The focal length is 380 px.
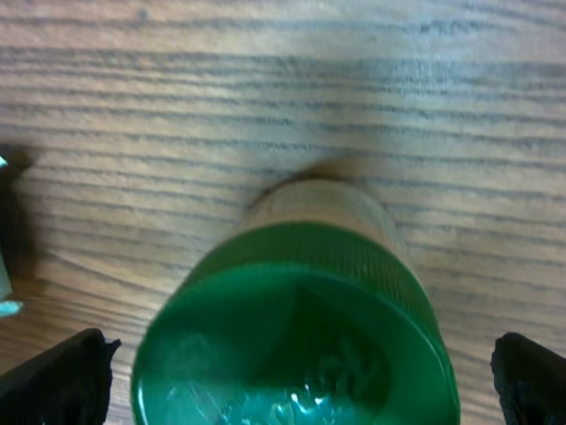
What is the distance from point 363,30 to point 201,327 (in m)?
0.113

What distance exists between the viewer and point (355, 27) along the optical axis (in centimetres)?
13.3

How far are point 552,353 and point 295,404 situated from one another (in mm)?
54

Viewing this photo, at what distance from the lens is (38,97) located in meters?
0.158

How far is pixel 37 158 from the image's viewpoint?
0.164 metres

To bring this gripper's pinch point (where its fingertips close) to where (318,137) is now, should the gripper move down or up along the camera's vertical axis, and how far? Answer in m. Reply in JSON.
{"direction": "up", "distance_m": 0.063}

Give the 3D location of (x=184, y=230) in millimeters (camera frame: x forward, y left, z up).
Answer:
(162, 40, -8)

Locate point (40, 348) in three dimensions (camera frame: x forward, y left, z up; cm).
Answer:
(18.9, 11.4, -6.4)

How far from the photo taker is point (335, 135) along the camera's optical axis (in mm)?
143

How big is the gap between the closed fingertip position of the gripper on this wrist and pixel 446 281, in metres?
0.081

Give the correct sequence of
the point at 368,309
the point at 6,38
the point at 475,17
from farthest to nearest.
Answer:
1. the point at 6,38
2. the point at 475,17
3. the point at 368,309

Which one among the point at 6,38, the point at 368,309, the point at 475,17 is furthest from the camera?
the point at 6,38

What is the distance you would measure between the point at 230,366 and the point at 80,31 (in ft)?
0.455

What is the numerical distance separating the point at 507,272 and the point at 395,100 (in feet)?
0.266

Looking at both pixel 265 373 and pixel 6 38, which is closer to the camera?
pixel 265 373

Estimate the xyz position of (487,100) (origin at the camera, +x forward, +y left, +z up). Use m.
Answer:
(0.132, -0.074, 0.040)

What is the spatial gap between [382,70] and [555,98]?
6.2 cm

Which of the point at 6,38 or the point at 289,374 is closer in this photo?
the point at 289,374

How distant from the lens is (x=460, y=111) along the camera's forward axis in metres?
0.134

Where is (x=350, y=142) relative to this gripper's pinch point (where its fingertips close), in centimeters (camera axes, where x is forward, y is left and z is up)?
(4.8, -1.9, 6.1)

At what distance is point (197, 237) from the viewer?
16.2cm

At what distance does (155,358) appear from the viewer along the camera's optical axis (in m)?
0.079

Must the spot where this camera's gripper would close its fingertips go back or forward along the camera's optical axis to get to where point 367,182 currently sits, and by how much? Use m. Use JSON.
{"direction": "forward", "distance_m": 0.051}

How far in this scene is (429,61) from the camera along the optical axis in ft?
0.432

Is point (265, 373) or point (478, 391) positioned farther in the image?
point (478, 391)

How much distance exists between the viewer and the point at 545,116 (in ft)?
0.426

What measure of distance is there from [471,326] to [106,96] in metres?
0.173
